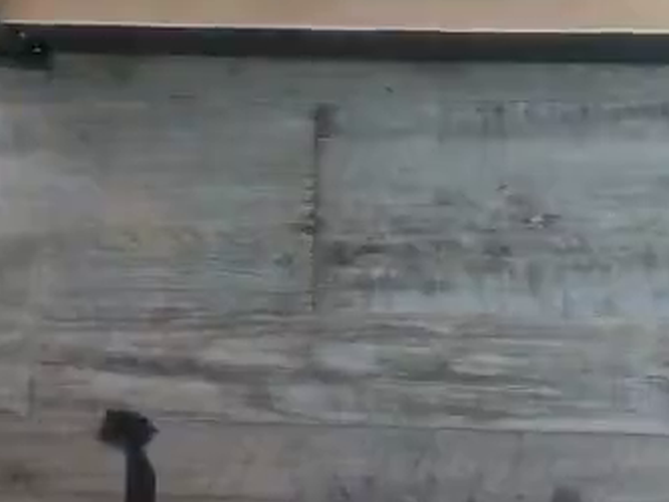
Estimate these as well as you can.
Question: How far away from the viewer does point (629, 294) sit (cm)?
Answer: 75 centimetres

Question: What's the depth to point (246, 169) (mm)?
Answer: 765 millimetres

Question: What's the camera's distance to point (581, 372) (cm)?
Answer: 75 centimetres

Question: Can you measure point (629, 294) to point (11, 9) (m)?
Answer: 0.41 metres

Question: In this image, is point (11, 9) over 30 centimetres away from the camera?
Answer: Yes

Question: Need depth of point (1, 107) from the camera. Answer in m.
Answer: 0.78 metres

